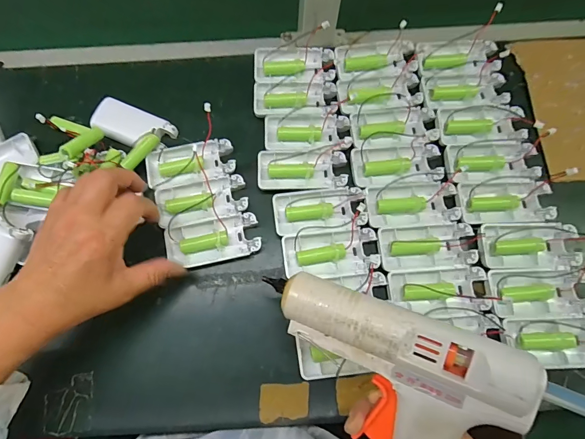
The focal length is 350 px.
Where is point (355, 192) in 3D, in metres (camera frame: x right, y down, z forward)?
(0.065, -0.028, 0.378)

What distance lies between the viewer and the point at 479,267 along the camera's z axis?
0.359m

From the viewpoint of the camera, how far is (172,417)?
1.040ft

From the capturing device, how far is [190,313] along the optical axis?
347 mm

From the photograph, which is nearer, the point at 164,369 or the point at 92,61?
the point at 164,369

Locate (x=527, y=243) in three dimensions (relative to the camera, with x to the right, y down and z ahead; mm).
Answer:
(231, 24, 371)

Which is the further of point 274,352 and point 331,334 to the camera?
point 274,352

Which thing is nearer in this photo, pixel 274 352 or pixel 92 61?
pixel 274 352

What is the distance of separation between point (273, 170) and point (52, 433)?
32.6 centimetres

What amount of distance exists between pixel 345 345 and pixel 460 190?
21.6 cm

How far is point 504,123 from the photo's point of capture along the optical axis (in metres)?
0.411

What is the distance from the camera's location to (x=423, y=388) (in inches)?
9.72

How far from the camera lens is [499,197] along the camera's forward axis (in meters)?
0.387

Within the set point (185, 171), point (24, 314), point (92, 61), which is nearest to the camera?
point (24, 314)

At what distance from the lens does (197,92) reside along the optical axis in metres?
0.420

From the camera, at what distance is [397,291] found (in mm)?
360

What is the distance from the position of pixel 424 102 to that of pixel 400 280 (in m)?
0.202

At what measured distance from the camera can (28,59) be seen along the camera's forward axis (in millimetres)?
422

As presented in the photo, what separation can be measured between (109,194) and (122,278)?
0.234ft

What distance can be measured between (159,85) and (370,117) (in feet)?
0.829

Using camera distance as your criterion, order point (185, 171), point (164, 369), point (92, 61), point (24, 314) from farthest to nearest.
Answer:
point (92, 61) > point (185, 171) > point (164, 369) > point (24, 314)

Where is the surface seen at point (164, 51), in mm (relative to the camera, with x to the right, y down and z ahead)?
(-163, -213, 436)

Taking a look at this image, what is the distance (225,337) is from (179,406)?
73mm
